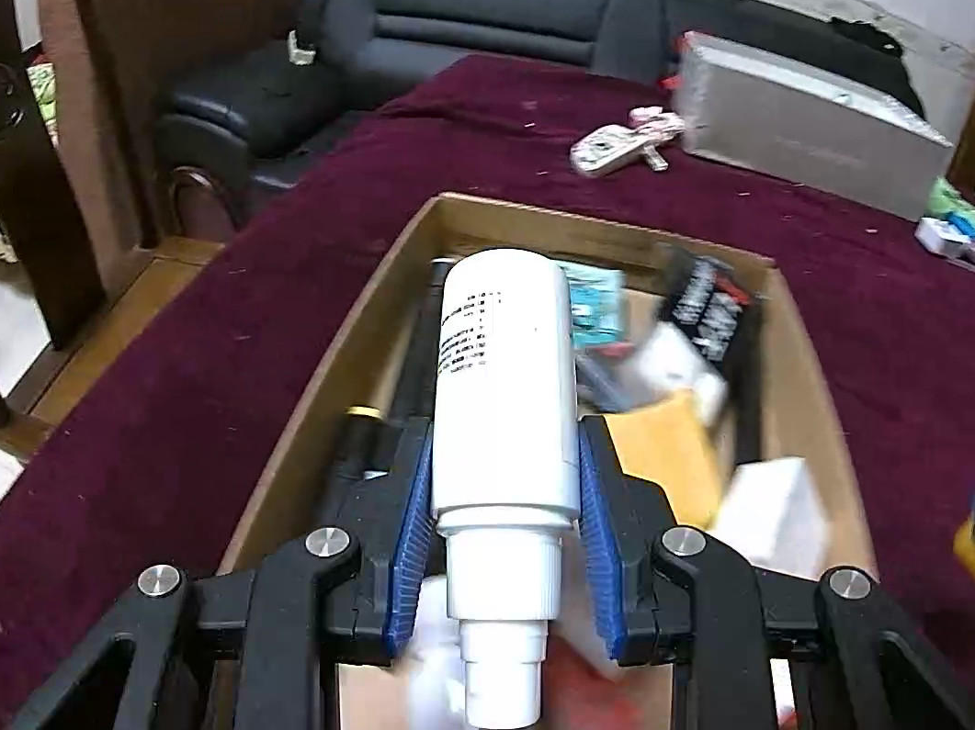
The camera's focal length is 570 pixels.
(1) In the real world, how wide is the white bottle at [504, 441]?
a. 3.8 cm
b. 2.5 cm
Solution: b.
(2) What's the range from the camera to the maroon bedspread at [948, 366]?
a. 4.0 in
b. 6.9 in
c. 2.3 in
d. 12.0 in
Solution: d.
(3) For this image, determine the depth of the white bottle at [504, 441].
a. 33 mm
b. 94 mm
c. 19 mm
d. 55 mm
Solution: b.
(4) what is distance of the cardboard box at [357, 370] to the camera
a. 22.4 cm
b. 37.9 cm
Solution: a.
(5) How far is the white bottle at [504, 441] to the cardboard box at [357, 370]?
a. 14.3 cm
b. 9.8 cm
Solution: a.
